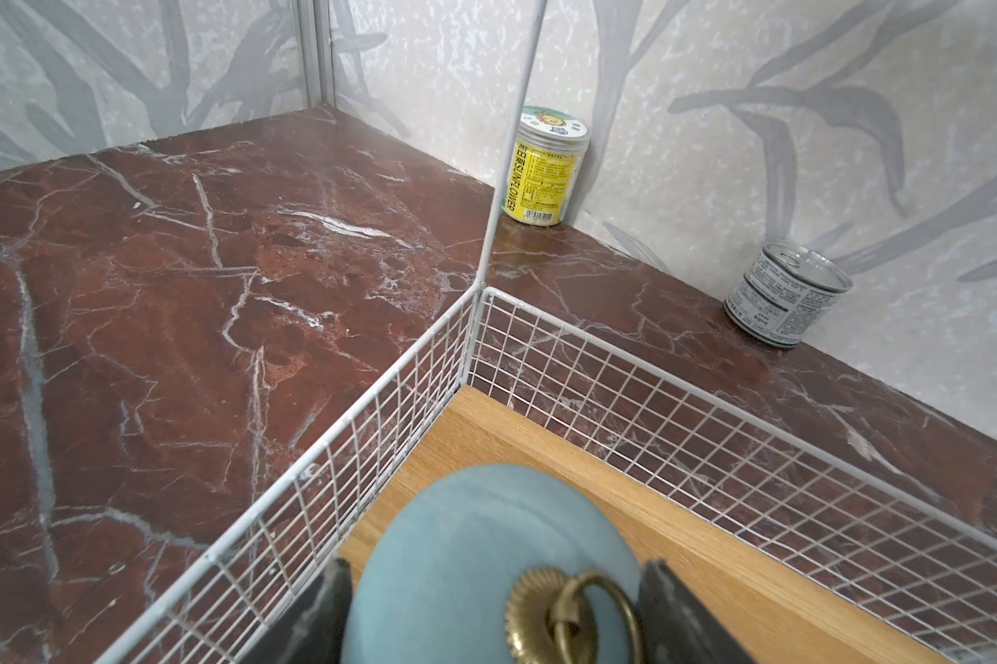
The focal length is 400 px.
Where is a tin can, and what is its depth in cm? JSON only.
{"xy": [791, 286], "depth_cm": 33.7}
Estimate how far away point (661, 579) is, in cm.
8.7
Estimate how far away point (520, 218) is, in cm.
42.7
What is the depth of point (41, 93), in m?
0.356
